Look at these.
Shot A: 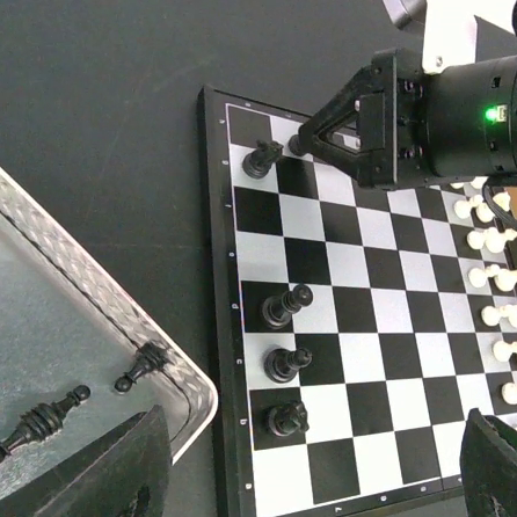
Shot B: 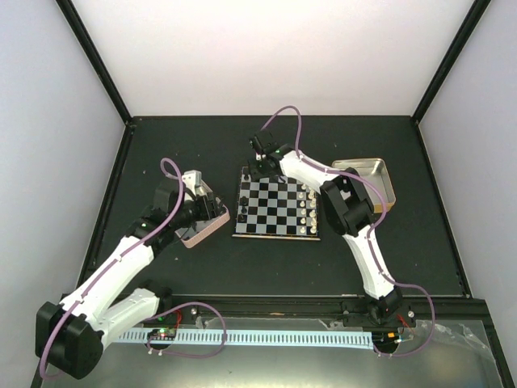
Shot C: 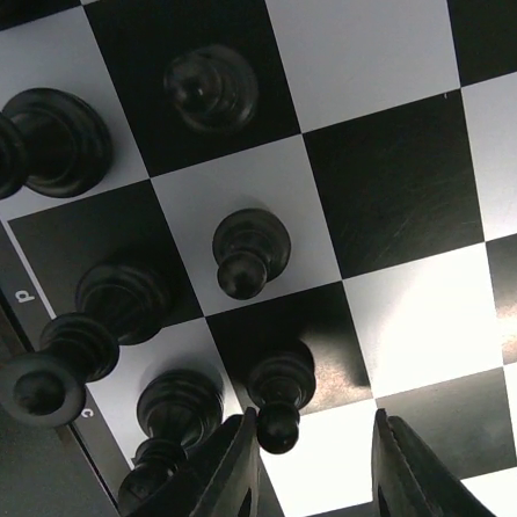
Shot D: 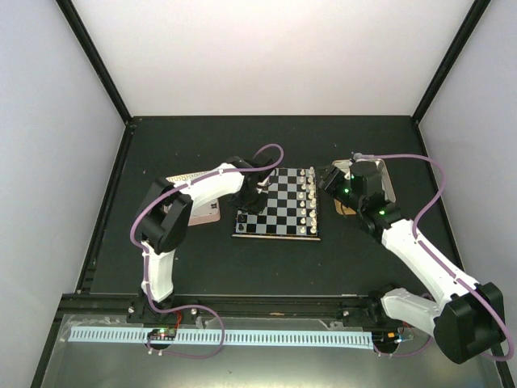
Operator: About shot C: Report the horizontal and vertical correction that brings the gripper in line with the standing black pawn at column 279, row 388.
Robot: Left 0.8 cm, up 0.7 cm
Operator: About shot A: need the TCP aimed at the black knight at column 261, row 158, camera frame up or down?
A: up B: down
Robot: A: up
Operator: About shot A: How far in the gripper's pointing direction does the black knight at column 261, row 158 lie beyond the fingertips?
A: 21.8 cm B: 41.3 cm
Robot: A: 21.8 cm
